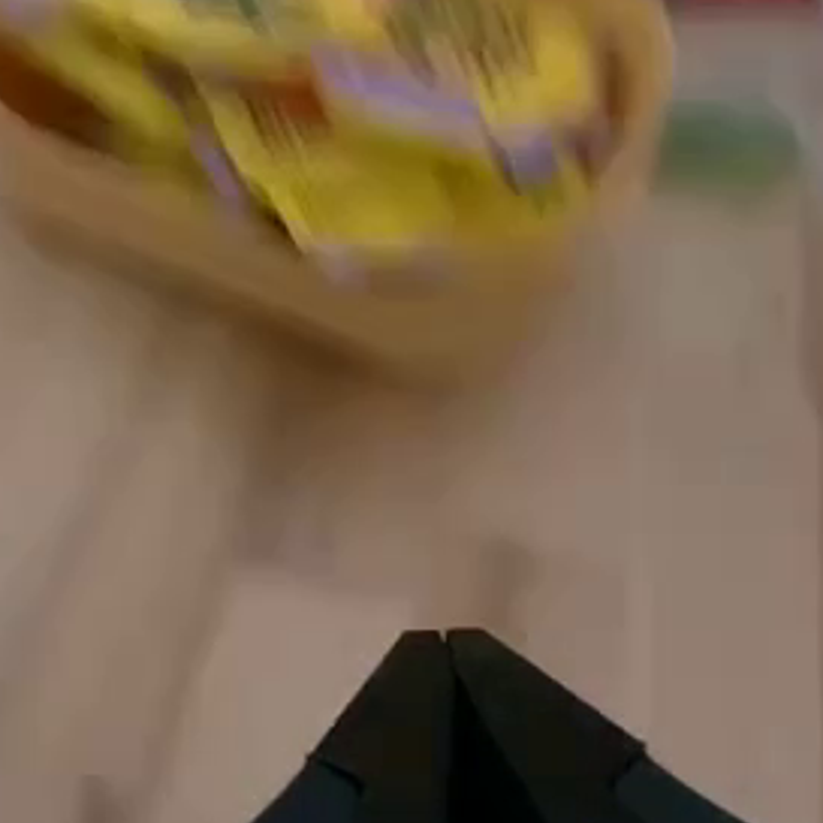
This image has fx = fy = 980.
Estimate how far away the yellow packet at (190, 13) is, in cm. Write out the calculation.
Actual size ≈ 6.4 cm
Opposite edges: (82, 13), (381, 13)
Apparent size = 381 − 82 = 299 px
Distance = focal length × actual size / apparent size = 980 × 6.4 / 299 = 21.0 cm
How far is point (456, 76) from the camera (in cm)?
20.5
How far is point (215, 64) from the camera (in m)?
0.19
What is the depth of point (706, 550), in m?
0.23
